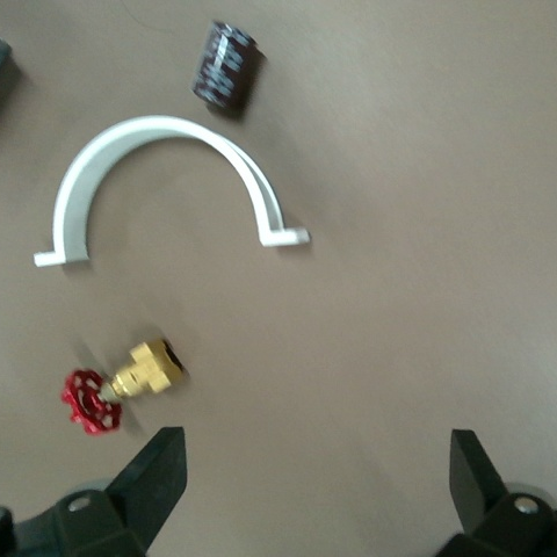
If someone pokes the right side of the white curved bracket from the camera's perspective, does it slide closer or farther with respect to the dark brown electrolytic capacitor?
farther

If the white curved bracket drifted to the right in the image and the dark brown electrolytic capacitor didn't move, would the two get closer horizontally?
yes

